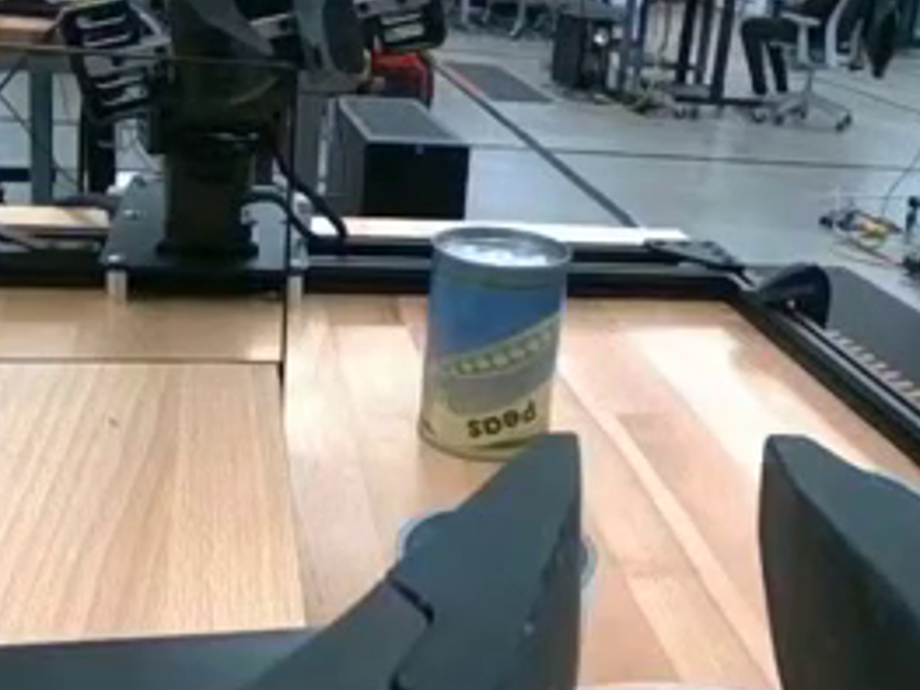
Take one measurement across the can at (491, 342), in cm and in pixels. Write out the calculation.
Actual size: about 6.1 cm
Opposite edges: (427, 335), (552, 350)
Size in pixels = sqrt((552 - 427)^2 + (350 - 335)^2) = 126 px
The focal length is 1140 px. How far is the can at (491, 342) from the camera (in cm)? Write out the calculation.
Depth = focal length * actual size / size in pixels = 1140 * 6.1 / 126 = 55.2 cm
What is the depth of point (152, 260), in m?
0.713
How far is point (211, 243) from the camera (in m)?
0.736
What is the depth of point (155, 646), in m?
0.315
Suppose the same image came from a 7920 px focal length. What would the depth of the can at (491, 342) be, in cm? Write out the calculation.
Depth = focal length * actual size / size in pixels = 7920 * 6.1 / 126 = 383.4 cm
